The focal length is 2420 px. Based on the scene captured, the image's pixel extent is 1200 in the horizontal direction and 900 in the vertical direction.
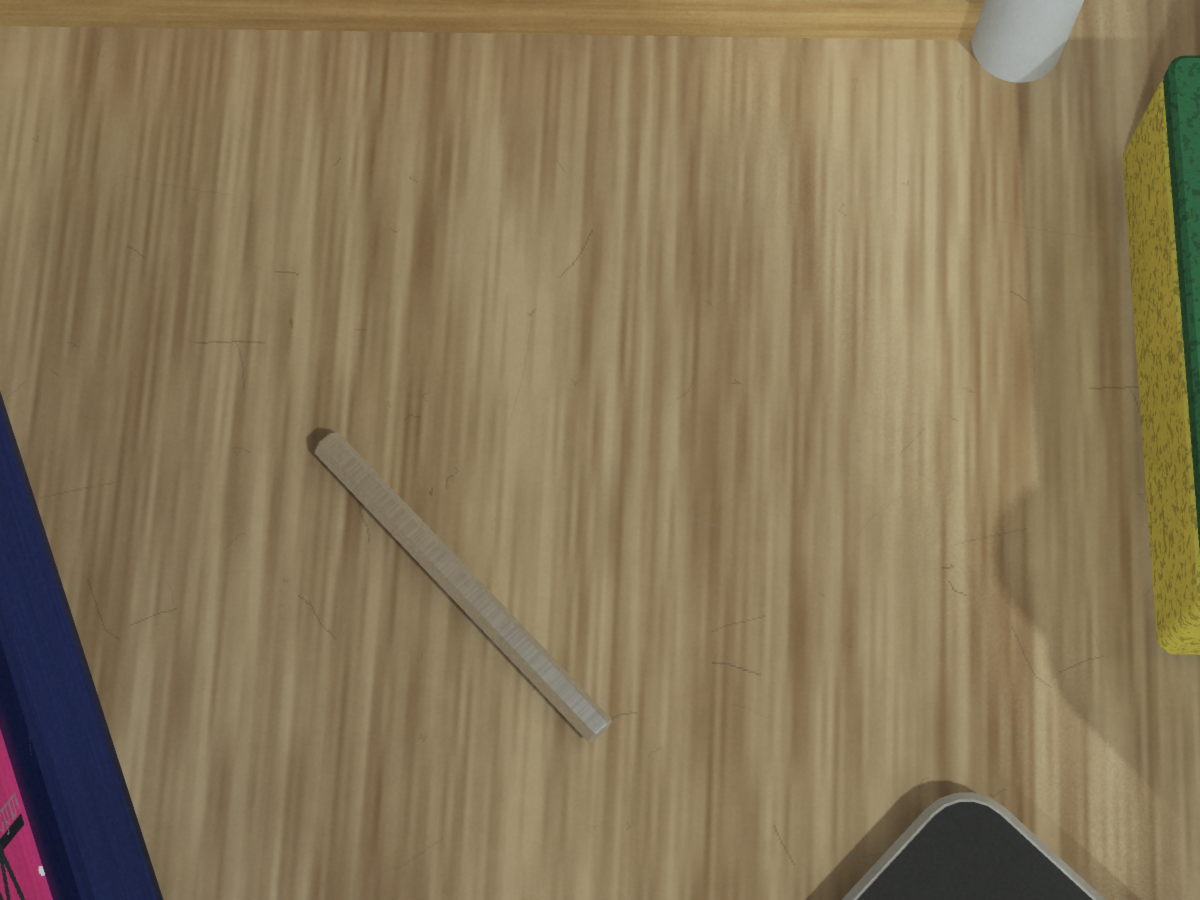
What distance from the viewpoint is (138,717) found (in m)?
0.446

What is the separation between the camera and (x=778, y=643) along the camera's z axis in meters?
0.453

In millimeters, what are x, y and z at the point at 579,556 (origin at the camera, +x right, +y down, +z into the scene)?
(-4, 20, 457)

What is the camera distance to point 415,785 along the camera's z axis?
443 mm

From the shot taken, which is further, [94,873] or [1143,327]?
[1143,327]

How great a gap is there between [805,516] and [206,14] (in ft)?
0.513

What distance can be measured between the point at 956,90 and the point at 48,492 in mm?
196

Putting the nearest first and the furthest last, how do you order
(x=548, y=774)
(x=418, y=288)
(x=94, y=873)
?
(x=94, y=873) → (x=548, y=774) → (x=418, y=288)

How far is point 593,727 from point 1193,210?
14.3 cm

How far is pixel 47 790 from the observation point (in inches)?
9.45

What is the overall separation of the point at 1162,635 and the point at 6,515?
0.260 m

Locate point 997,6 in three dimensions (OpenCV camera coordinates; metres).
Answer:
(0.077, -0.086, 0.470)

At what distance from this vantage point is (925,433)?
46.6cm

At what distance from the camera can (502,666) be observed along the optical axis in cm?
45.1

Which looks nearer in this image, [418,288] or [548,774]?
[548,774]

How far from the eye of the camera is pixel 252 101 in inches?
19.13

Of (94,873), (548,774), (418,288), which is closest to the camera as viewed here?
(94,873)

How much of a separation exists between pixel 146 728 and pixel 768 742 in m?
0.115

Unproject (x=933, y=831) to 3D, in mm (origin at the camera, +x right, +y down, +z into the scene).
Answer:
(60, 68, 434)

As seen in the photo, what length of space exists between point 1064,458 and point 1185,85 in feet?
0.242

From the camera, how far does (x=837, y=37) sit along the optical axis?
0.492 m

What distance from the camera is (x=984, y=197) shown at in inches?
18.98

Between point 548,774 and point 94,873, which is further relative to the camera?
point 548,774
